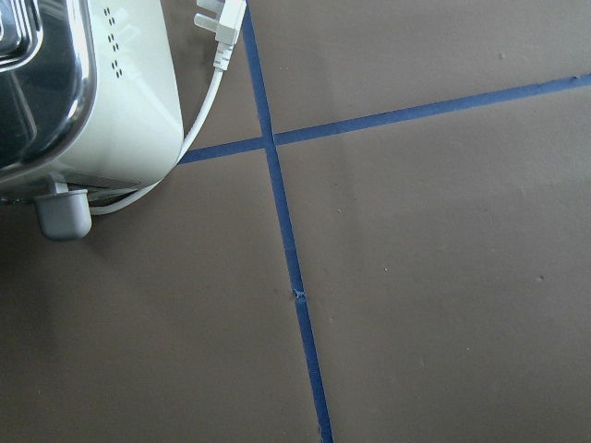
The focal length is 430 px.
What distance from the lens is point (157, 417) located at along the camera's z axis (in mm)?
372

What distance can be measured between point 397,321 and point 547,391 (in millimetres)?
144

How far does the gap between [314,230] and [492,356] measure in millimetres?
188

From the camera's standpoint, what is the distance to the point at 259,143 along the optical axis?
1.209 feet

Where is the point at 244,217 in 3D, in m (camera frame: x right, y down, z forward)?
(-0.044, -0.006, 0.369)

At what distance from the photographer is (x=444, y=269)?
0.369 meters

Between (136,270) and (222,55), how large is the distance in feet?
0.641

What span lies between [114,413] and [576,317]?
40.9 centimetres

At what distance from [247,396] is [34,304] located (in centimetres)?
20.1

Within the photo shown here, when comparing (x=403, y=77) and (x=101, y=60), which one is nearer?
(x=101, y=60)

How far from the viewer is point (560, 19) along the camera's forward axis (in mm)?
364

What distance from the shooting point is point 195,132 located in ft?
1.189

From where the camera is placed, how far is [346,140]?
368 mm

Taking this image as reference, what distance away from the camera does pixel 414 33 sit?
0.366 m

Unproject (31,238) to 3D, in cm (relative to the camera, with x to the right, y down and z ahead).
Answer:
(-22.8, 1.3, 37.0)

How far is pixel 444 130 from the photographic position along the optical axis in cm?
36.7

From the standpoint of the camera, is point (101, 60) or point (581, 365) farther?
point (581, 365)

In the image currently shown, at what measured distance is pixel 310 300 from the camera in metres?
0.370

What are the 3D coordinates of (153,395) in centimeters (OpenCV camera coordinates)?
(-12.3, 14.9, 37.2)

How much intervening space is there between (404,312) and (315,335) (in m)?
0.079
